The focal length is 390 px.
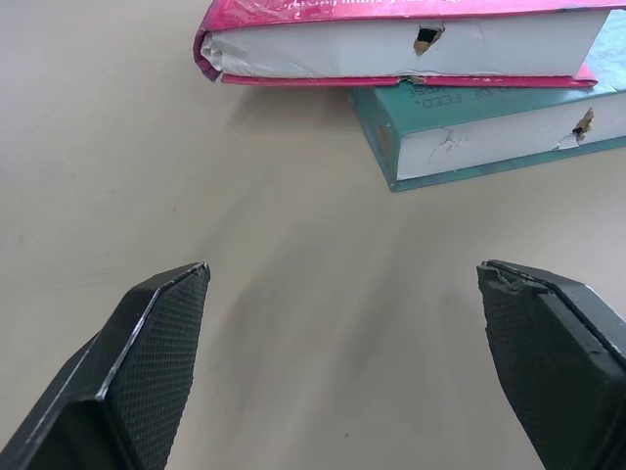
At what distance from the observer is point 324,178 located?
0.167 m

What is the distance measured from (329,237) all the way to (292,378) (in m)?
0.054

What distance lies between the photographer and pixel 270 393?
114mm

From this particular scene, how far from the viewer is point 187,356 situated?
0.276ft

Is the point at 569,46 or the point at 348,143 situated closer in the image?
the point at 569,46

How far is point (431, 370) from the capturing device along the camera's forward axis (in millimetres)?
110

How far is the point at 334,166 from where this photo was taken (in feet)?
0.560

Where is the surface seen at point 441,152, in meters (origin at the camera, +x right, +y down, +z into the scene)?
(0.053, -0.033, 0.152)

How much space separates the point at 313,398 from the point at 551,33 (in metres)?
0.146

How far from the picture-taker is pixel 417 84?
155 mm

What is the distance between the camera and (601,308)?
67 millimetres

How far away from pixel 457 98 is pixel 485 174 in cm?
3.5

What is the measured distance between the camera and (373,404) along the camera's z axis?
108mm

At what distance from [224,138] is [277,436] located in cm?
13.6

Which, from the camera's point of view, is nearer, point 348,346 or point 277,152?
point 348,346

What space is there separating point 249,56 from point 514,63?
0.332 feet

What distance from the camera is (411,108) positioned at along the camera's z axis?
0.484 feet

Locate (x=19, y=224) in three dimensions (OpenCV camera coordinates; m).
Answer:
(-0.129, -0.005, 0.172)

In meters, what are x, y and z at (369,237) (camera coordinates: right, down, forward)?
(0.023, 0.001, 0.146)
